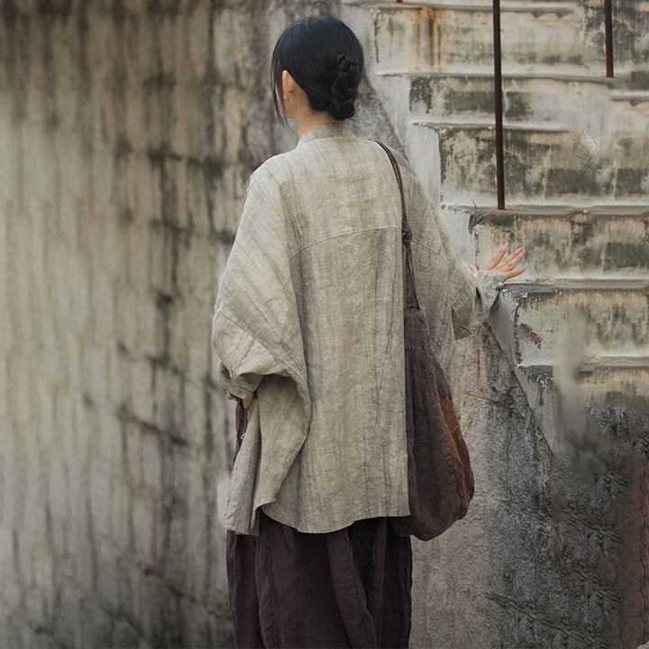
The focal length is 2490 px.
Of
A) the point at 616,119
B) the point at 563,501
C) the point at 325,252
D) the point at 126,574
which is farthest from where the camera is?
the point at 126,574

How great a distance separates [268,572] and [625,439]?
896 mm

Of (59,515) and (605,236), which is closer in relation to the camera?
(605,236)

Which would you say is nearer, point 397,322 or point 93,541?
point 397,322

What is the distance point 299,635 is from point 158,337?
16.3ft

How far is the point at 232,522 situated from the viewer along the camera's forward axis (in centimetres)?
498

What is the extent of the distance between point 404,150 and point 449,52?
733 mm

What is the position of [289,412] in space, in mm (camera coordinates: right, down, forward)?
(-68, 173, 4910)

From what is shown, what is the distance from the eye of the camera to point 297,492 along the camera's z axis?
196 inches

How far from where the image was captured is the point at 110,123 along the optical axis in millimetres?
10164

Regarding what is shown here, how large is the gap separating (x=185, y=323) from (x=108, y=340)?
106 centimetres

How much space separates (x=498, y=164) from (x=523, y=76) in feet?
4.37

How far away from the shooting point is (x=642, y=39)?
8305 mm

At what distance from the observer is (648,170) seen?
23.9ft

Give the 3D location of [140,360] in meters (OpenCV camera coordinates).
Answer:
(-0.75, 0.14, 10.13)

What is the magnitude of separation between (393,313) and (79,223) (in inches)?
231

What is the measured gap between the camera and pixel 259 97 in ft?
27.5

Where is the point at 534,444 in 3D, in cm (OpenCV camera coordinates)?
(49, 28, 586)

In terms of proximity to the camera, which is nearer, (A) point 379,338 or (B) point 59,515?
(A) point 379,338

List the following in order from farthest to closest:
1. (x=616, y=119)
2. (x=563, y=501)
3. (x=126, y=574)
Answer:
(x=126, y=574) > (x=616, y=119) > (x=563, y=501)

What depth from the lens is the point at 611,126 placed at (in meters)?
7.41

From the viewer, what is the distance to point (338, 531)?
5.00 m

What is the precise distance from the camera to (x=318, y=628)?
5027 millimetres
